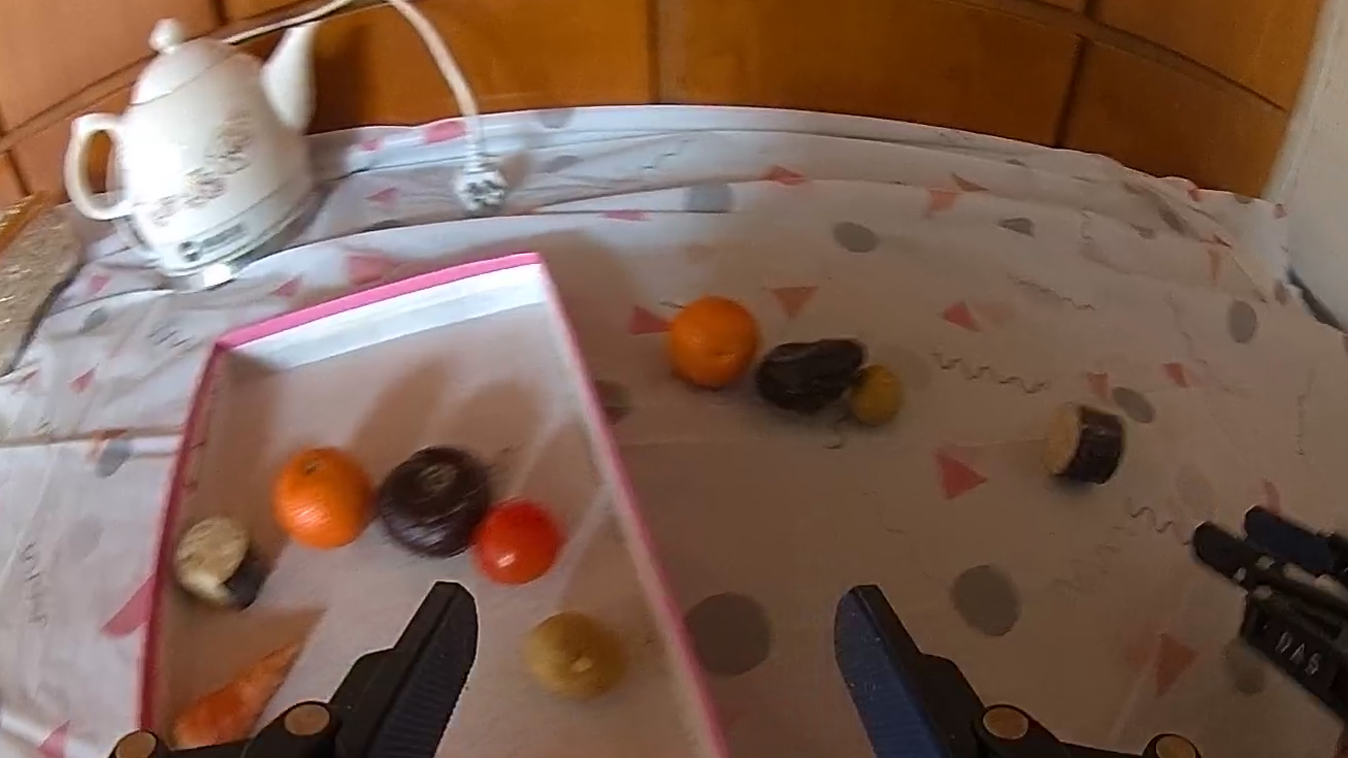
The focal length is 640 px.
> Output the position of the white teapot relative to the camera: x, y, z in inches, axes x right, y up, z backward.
[-12.0, 6.3, -12.9]
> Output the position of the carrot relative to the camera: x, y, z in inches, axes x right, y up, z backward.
[-5.7, -3.7, -6.6]
